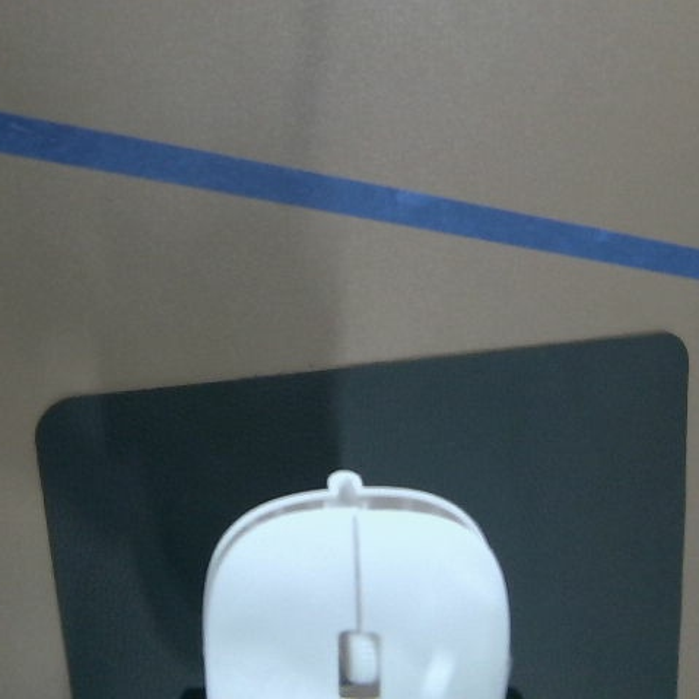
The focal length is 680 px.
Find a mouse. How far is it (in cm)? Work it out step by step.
Position in the image: (350, 590)
Endpoints: (206, 584), (505, 584)
Apparent span = 505 − 206 = 299 px
Actual span ≈ 5.9 cm
Depth = focal length × actual span / apparent span = 680 × 5.9 / 299 = 13.4 cm
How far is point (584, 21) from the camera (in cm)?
19.8
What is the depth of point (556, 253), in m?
0.21
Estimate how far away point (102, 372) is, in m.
0.18
